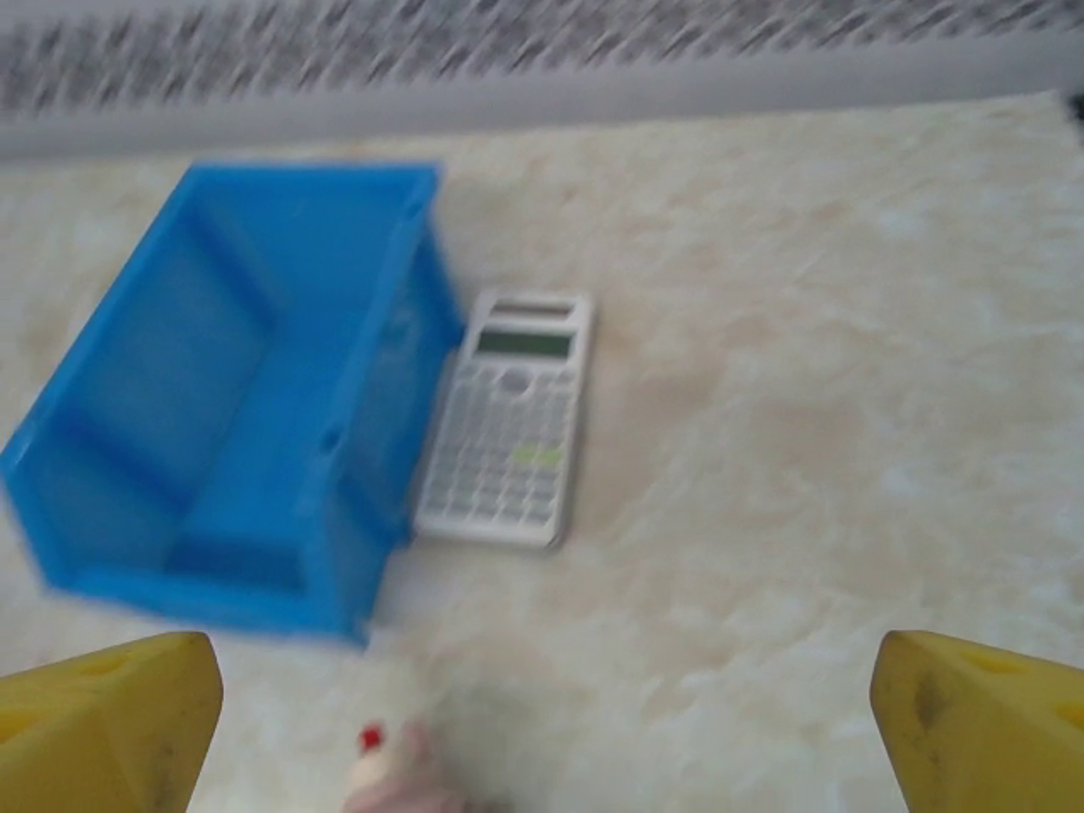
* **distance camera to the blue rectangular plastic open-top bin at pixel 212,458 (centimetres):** 40
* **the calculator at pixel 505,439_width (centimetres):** 8
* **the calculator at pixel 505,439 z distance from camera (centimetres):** 37
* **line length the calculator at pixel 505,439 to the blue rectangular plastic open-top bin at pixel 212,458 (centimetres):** 18
